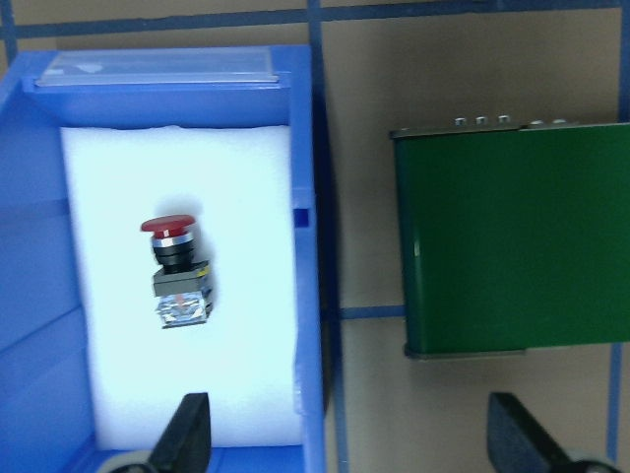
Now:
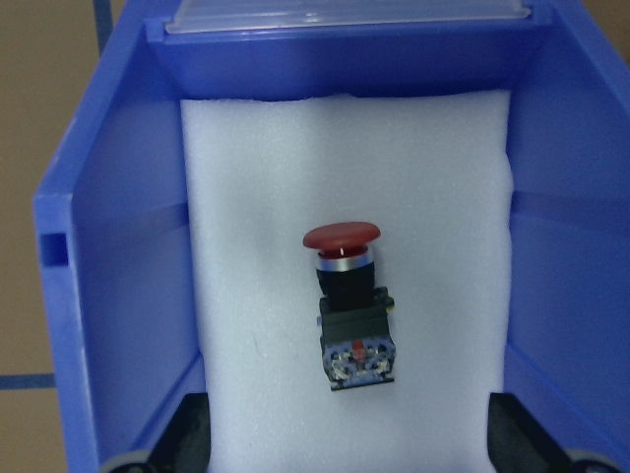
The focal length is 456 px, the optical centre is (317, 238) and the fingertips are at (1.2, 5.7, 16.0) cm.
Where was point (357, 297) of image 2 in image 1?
[180, 264]
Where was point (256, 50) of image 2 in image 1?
[105, 98]
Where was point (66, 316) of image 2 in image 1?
out of view
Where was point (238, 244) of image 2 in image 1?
[105, 228]
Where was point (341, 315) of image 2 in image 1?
[167, 277]
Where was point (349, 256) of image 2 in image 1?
[172, 237]
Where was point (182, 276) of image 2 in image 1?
[62, 249]
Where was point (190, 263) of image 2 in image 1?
[72, 241]
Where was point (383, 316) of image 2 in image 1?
[196, 279]
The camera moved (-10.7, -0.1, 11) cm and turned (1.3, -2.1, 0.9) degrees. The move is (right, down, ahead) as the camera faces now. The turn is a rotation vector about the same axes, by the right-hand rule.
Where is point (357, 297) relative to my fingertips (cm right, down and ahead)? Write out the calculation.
Match in image 1: (180, 264)
Lens distortion: small
Without the rotation = (180, 264) rotated by (-1.3, 2.1, -0.9) degrees = (198, 276)
Parallax in x = 198 - 357 = -159 px
Pixels from centre = 198 - 317 = -119 px
Depth = (focal length · move right - pixels from centre · move ahead) / parallax = (456 · (-10.7) - (-119) · 11) / (-159) = (-4879.2 - (-1309)) / (-159) = -3570.2 / (-159) = 22.5 cm
Right of the camera = (x - centre x) · depth / focal length = (357 - 317) · 22.5 / 456 = 2.0 cm
Down from the camera = (y - centre y) · depth / focal length = (297 - 238) · 22.5 / 456 = 2.9 cm
Offset = (right, down, depth) - fingertips = (2.0, 2.9, 22.5) - (1.2, 5.7, 16.0) = (0.8, -2.8, 6.5) cm
Between the fingers? no
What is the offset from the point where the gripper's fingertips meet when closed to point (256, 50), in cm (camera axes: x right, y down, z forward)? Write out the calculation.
Match in image 1: (105, 98)
Lens distortion: small
Without the rotation = (105, 98) rotated by (-1.3, 2.1, -0.9) degrees = (124, 115)
Parallax in x = 124 - 256 = -132 px
Pixels from centre = 124 - 317 = -193 px
Depth = (focal length · move right - pixels from centre · move ahead) / parallax = (456 · (-10.7) - (-193) · 11) / (-132) = (-4879.2 - (-2123)) / (-132) = -2756.2 / (-132) = 20.9 cm
Right of the camera = (x - centre x) · depth / focal length = (256 - 317) · 20.9 / 456 = -2.8 cm
Down from the camera = (y - centre y) · depth / focal length = (50 - 238) · 20.9 / 456 = -8.6 cm
Offset = (right, down, depth) - fingertips = (-2.8, -8.6, 20.9) - (1.2, 5.7, 16.0) = (-4.0, -14.3, 4.9) cm
Between the fingers? no
